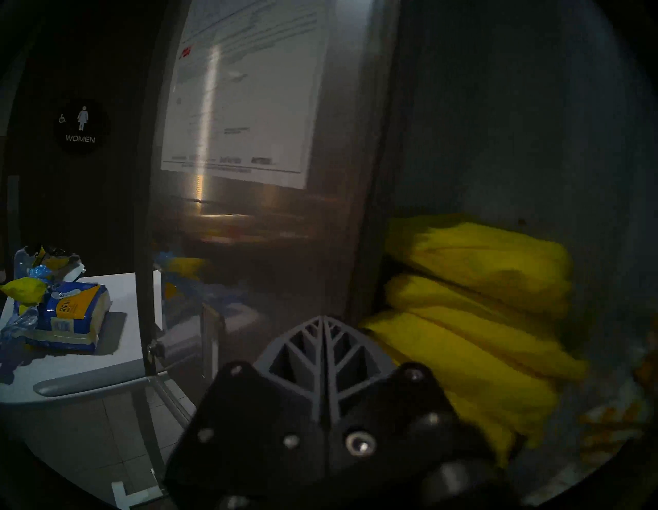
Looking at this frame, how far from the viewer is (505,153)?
0.482ft

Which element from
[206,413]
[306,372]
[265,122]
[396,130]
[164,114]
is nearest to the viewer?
[206,413]

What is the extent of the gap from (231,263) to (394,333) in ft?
0.429

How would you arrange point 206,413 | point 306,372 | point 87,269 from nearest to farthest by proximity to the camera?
point 206,413
point 306,372
point 87,269

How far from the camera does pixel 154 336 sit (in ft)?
1.040

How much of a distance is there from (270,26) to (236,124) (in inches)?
2.83

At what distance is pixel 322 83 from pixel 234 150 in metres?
0.080

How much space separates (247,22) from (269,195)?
14.1 centimetres

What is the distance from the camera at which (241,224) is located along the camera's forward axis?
0.175 m

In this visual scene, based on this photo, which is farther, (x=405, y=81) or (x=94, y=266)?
(x=94, y=266)

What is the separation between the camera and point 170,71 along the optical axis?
0.233 metres

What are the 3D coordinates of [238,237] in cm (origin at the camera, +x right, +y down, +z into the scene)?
(-6.3, -1.1, 17.9)

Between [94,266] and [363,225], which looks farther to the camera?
[94,266]

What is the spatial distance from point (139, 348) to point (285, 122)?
49.8 cm

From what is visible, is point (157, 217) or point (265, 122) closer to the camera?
point (265, 122)

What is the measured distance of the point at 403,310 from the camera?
0.118 metres

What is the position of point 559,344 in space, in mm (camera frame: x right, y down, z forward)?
(89, 35, 78)

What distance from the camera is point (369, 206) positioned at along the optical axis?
0.111 meters

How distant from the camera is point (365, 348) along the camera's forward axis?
91 mm

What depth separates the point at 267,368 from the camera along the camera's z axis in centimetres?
8.1

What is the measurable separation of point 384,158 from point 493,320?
8.2 centimetres

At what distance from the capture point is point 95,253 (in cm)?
122.2

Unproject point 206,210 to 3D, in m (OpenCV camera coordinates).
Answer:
(-0.098, -0.035, 0.200)
